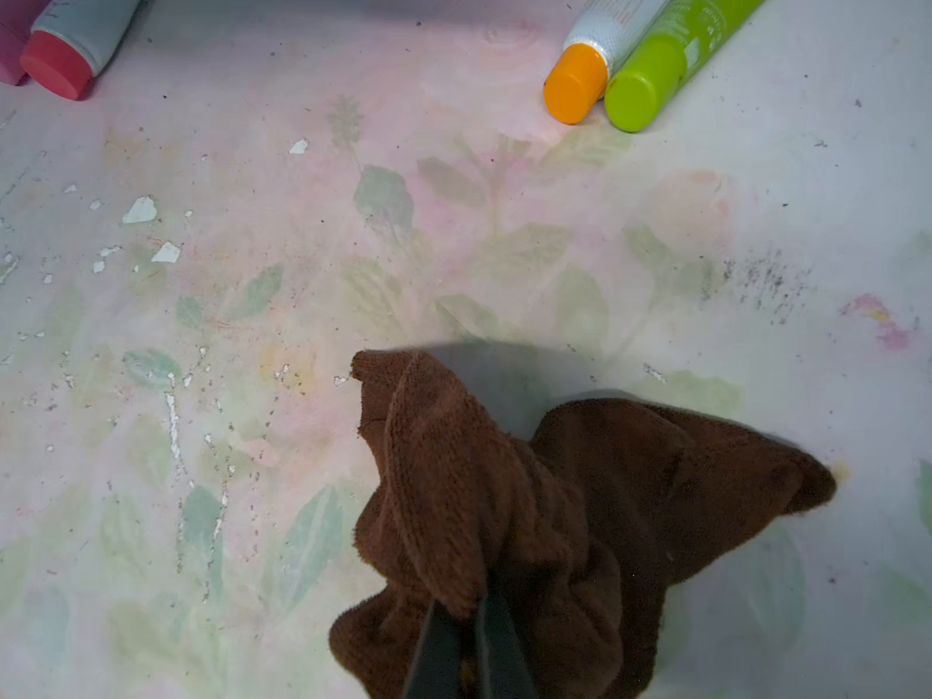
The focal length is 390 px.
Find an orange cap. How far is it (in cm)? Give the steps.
Location: (578, 76)
Edge pixels: (553, 69), (598, 99)
Size in the image = √((598 − 553)² + (99 − 69)²) = 54 px
Real size ≈ 2.7 cm
Distance from the camera = focal length × real size ÷ size in the image = 390 × 2.7 ÷ 54 = 19.5 cm
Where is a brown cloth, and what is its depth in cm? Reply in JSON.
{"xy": [683, 496], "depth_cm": 16.3}
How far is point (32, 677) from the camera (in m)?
0.18
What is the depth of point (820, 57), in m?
0.21
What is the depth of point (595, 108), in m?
0.22
